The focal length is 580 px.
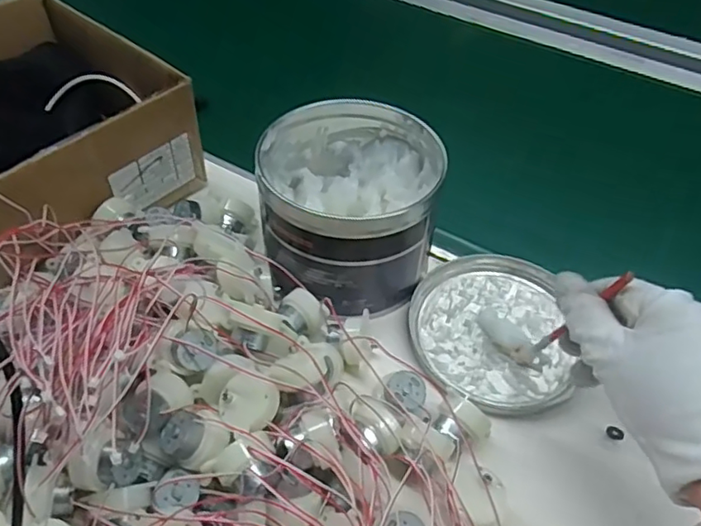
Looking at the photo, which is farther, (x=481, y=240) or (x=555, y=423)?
(x=481, y=240)

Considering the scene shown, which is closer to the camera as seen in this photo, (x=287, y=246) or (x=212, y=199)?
(x=287, y=246)

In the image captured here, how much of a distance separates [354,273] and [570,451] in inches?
7.13

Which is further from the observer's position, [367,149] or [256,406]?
[367,149]

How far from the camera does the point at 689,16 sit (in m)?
1.033

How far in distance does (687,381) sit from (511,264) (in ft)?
0.636

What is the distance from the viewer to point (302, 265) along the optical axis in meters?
0.409

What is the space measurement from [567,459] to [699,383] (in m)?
0.116

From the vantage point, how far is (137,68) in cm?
46.8

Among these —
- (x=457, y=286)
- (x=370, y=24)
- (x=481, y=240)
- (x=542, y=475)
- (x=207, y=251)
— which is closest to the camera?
(x=542, y=475)

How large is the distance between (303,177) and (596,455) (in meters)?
0.286

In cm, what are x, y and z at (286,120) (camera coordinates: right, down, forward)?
(-4.5, -10.1, 41.3)

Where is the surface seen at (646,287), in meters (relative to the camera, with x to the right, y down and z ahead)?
(0.156, 0.013, 0.308)

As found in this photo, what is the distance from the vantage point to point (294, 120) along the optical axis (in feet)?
1.362

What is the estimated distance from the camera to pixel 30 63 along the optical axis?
507 millimetres

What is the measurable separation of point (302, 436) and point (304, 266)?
0.438ft

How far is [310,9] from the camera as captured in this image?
2.687 ft

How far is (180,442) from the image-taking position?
30.8 centimetres

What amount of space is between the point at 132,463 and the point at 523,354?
0.842ft

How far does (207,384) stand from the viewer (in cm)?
33.4

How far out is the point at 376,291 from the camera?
1.361ft

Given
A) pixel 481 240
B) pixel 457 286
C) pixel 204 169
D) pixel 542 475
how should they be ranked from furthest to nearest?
pixel 481 240, pixel 204 169, pixel 457 286, pixel 542 475

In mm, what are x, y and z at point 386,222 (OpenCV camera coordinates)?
(24, -27, 384)
